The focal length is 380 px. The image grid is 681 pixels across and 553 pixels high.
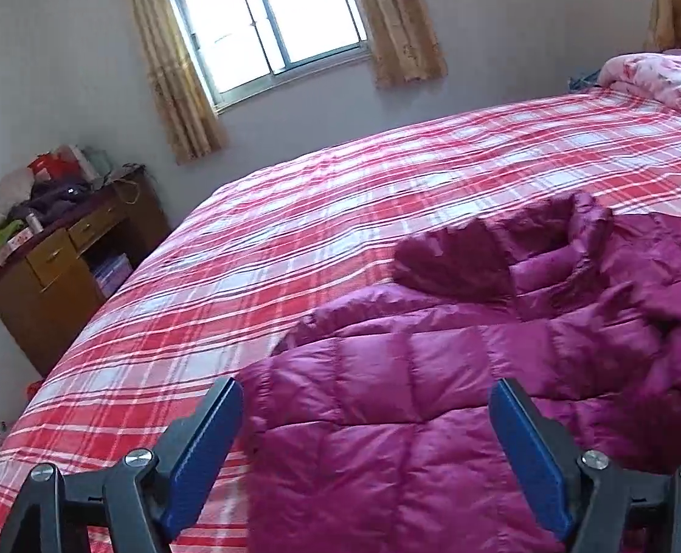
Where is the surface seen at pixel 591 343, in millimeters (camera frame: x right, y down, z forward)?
(145, 39, 181)

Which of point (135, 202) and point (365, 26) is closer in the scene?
point (365, 26)

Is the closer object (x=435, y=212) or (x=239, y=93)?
(x=435, y=212)

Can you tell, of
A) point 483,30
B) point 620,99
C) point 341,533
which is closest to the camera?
point 341,533

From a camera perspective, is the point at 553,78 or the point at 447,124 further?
the point at 553,78

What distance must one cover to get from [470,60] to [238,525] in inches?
84.42

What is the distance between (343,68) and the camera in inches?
71.83

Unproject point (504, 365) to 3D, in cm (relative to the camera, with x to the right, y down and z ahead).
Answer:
(9.6, 5.3, 20.2)

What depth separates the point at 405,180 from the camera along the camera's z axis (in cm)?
66.0

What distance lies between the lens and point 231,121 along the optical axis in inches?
79.11

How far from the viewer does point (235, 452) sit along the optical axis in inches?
10.30

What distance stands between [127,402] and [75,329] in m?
1.447

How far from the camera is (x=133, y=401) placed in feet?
1.160

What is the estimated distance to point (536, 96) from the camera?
1.736 meters

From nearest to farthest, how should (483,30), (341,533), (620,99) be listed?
(341,533) < (620,99) < (483,30)

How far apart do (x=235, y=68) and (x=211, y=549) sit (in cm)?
233.0

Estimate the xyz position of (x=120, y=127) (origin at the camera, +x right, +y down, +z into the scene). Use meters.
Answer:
(-1.454, -0.973, 2.015)

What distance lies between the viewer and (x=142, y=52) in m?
1.699

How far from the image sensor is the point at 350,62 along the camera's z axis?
180.9cm

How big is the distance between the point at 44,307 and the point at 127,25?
1.749 meters

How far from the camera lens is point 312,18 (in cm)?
176.8

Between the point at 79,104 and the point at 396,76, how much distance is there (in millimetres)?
2112

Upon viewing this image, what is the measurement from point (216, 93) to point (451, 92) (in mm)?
1364
